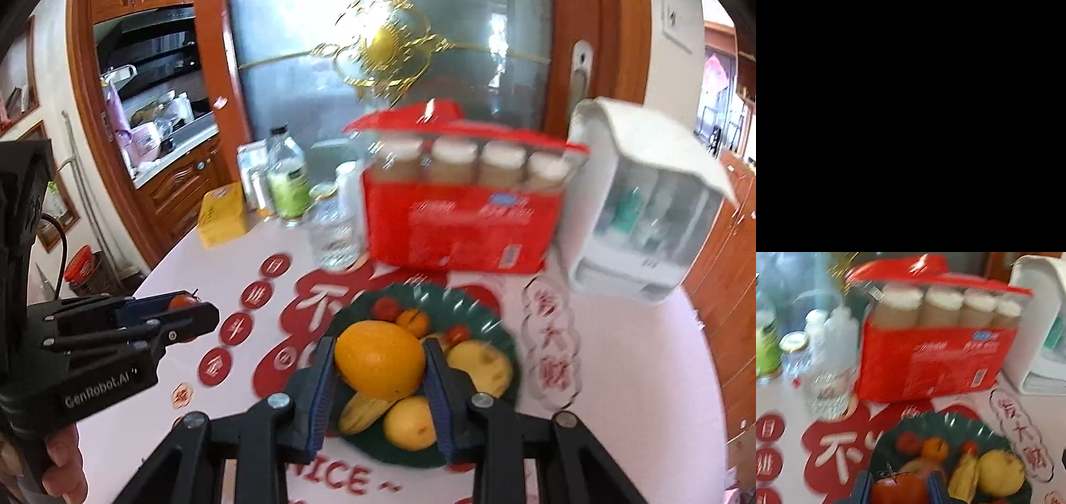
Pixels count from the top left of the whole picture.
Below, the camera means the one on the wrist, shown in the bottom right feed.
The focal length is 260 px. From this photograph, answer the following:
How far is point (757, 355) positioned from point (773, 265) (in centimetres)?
18.3

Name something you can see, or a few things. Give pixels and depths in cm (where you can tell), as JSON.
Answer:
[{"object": "yellow melon", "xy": [1001, 472], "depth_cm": 30.1}, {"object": "glass", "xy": [829, 393]}, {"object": "dark green plate", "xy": [996, 438], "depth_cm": 38.7}]

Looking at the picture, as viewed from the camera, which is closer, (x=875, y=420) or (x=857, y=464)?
(x=857, y=464)

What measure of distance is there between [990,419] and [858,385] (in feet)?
0.804

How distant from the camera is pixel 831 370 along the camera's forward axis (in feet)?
1.181

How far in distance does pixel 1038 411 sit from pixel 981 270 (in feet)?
1.095

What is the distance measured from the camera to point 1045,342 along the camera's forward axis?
451 mm

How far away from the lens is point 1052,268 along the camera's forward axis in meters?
0.368

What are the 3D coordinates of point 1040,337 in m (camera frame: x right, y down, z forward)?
(0.243, -0.083, 0.433)

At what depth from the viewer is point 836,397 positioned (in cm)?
37.5

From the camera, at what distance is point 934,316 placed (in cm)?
35.5

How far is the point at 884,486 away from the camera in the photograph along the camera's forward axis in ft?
0.342

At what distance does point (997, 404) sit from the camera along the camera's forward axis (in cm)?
48.9

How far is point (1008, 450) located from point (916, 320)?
242 millimetres

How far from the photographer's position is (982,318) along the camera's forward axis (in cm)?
38.5

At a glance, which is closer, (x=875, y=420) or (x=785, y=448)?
(x=785, y=448)

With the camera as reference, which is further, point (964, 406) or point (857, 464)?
point (964, 406)

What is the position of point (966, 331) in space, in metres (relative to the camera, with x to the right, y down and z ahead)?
(0.084, -0.072, 0.379)
